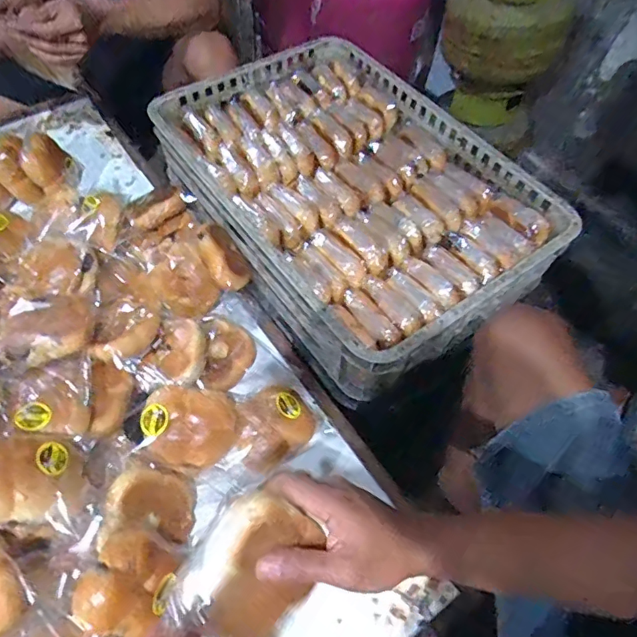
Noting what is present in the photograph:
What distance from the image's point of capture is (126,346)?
2.070ft

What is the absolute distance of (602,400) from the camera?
50.0 cm

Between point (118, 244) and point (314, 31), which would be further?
point (314, 31)

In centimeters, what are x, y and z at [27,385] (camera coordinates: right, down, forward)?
(-33.9, 7.8, 57.0)

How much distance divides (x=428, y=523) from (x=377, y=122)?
0.662 m

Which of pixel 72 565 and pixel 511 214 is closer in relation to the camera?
pixel 72 565

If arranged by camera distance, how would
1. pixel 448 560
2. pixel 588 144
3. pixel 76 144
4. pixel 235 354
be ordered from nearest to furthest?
pixel 448 560 < pixel 235 354 < pixel 76 144 < pixel 588 144

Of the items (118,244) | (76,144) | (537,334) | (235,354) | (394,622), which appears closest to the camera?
(537,334)

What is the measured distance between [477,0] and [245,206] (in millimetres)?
643

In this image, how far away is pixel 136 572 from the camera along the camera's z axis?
0.506 meters

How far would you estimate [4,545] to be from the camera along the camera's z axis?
502mm

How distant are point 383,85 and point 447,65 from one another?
0.397 meters

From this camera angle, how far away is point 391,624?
23.16 inches

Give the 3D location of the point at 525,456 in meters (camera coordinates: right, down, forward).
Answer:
(0.214, 0.142, 0.506)

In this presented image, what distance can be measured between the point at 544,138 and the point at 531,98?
0.485 feet

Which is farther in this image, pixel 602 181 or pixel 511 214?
pixel 602 181

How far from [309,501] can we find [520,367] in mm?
286

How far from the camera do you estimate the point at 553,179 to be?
4.142 ft

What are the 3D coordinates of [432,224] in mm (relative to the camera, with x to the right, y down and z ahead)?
(169, -139, 723)

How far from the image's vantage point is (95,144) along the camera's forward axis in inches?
38.24

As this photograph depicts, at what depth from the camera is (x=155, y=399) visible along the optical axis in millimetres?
602

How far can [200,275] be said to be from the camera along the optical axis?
72.6 cm

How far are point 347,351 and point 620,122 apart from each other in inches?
33.88
